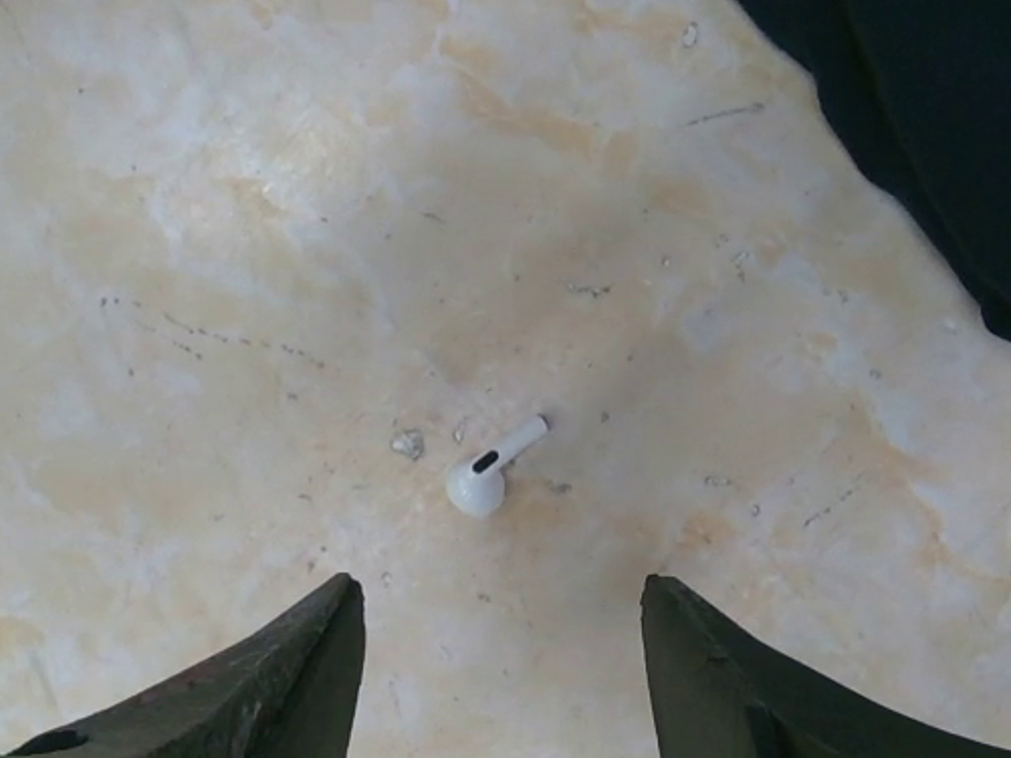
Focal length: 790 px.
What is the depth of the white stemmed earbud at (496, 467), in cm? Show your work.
Actual span ≈ 3.4 cm
Edge pixels: (457, 507), (544, 420)
Span in pixels = √((544 - 457)² + (507 - 420)²) = 123 px
Depth = focal length × actual span / span in pixels = 790 × 3.4 / 123 = 21.8 cm
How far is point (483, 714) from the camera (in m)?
0.228
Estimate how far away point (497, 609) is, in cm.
22.4
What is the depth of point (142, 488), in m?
0.230
